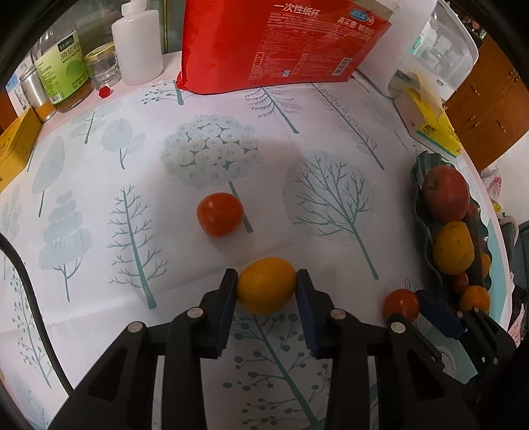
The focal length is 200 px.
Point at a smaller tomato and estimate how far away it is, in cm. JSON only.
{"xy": [219, 214], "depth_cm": 11.9}
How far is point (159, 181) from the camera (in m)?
0.143
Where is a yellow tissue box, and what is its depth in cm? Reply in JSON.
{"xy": [425, 129], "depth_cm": 21.9}
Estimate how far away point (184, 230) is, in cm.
13.4
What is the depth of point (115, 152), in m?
0.145
